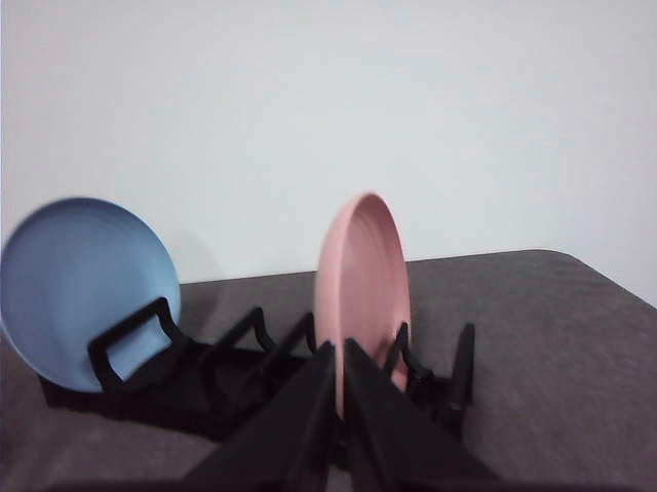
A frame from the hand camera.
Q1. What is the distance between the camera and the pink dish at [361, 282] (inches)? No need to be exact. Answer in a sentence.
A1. The photo places the pink dish at [361, 282] at a depth of 17in.

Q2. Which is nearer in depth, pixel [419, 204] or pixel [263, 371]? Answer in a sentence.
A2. Pixel [419, 204] and pixel [263, 371] differ in depth, and the closer of them is pixel [263, 371].

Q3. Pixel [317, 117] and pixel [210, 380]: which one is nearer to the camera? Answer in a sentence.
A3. Between pixel [317, 117] and pixel [210, 380], the one closer to the camera is pixel [210, 380].

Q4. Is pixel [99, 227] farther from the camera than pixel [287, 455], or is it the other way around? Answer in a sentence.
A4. Checking pixel [99, 227] against pixel [287, 455], the farther from the camera turns out to be pixel [99, 227].

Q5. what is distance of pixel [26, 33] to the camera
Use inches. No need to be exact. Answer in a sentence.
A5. Along the camera's viewing axis, pixel [26, 33] is 25in out.

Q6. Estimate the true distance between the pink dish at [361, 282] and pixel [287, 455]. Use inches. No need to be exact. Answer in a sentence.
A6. The real-world distance between the pink dish at [361, 282] and pixel [287, 455] is approximately 14in.

